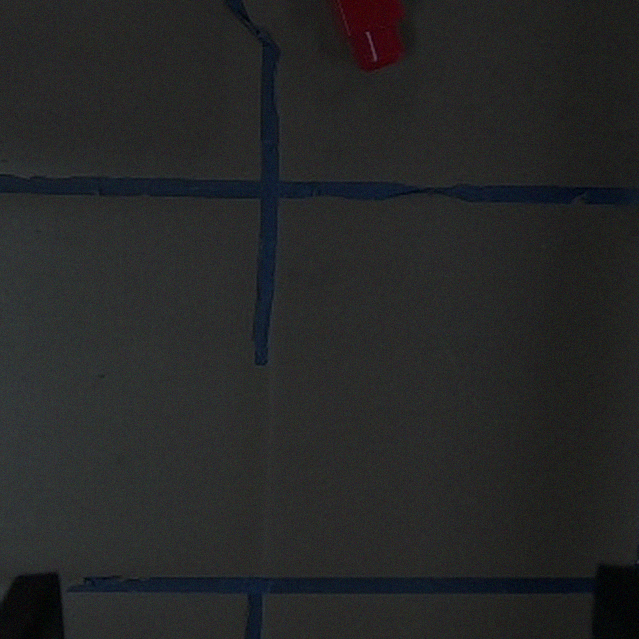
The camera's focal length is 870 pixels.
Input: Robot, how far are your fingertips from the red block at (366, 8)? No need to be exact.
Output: 350 millimetres
